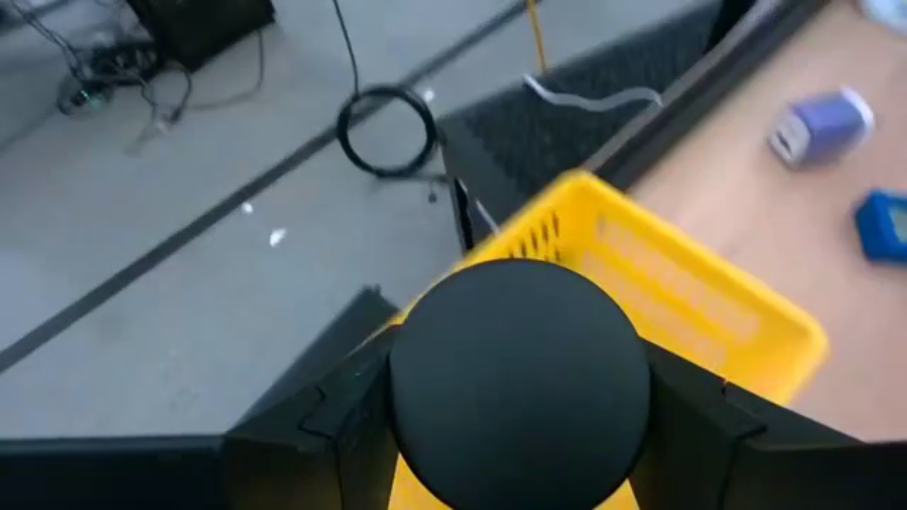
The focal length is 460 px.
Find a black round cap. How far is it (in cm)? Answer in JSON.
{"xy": [520, 367], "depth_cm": 7.7}
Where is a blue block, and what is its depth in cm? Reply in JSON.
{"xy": [883, 210], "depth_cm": 22.4}
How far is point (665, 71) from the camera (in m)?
0.69
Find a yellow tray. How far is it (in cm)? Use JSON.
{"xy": [700, 309], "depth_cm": 18.9}
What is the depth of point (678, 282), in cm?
19.0
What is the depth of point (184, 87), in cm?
180.5
